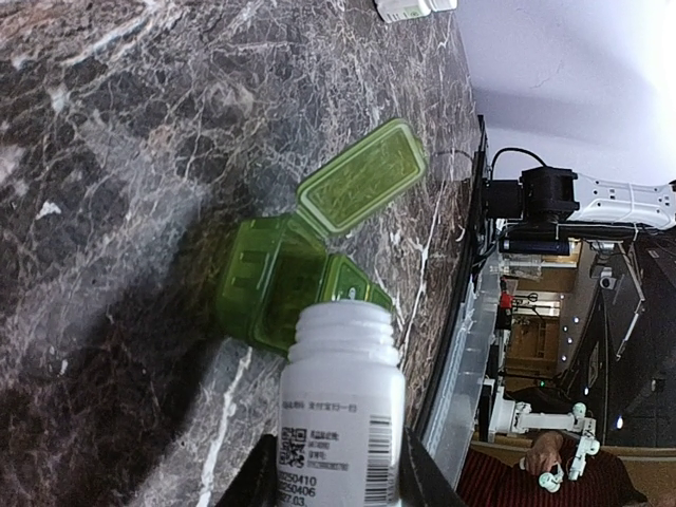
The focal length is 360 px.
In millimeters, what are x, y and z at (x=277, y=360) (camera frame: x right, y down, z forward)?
(-20, 40, 134)

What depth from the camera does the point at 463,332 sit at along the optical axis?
0.438 metres

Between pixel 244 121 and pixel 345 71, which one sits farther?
pixel 345 71

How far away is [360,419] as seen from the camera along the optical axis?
0.072m

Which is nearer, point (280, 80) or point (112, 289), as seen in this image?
point (112, 289)

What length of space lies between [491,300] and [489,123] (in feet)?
1.258

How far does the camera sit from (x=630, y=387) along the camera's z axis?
3452mm

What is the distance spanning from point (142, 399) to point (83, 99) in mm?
77

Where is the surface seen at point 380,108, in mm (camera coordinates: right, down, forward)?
(32, -89, 208)

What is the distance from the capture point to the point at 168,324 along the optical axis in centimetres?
9.2

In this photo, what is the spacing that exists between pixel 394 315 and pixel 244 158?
0.523ft

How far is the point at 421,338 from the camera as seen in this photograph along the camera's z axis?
0.298 m

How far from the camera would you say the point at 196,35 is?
92 millimetres

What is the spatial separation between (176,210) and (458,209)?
37.9cm

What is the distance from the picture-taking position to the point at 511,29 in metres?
0.488

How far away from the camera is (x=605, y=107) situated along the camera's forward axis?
1.649 ft

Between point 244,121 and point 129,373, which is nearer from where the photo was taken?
point 129,373
